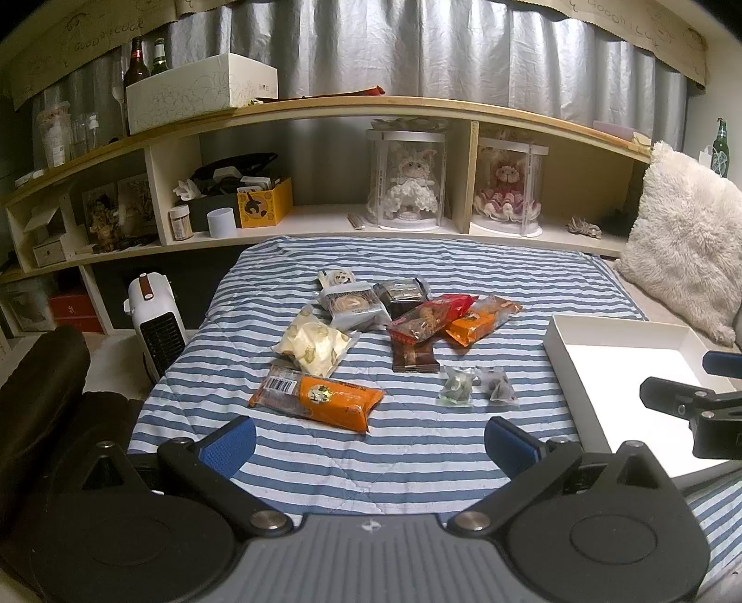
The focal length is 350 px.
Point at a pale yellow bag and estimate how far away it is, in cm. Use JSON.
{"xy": [315, 346], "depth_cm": 39.4}
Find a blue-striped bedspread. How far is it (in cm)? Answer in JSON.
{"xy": [417, 259], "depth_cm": 61.4}
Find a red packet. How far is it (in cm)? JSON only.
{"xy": [428, 318], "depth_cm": 42.9}
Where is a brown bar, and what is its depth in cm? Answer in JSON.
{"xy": [412, 357], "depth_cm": 40.9}
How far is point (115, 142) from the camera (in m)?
0.536
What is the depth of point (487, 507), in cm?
6.4
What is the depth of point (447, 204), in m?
0.740
